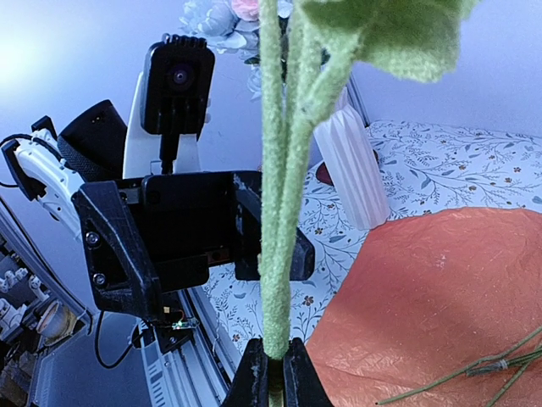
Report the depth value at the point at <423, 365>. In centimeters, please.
about 25.5 centimeters
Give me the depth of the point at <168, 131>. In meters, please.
about 0.150 meters
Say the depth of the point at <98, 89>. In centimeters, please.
about 55.0 centimeters
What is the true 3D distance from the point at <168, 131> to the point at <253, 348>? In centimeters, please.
about 12.0 centimeters
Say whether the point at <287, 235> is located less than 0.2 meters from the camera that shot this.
yes
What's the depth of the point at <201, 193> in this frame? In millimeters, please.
about 161 millimeters
